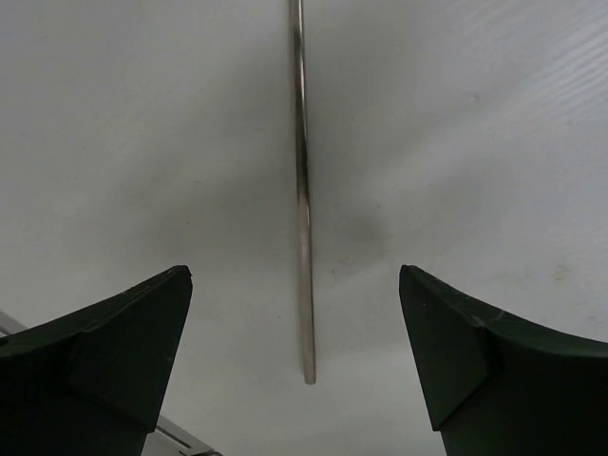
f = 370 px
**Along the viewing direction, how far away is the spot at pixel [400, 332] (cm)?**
Roughly 19.1 centimeters

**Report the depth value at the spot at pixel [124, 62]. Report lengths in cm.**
Roughly 12.9 centimeters

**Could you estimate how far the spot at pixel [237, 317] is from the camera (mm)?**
Roughly 202 millimeters

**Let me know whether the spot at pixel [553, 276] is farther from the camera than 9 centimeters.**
Yes

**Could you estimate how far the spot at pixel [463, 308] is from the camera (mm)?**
Roughly 95 millimeters

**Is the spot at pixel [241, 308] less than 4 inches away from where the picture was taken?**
No

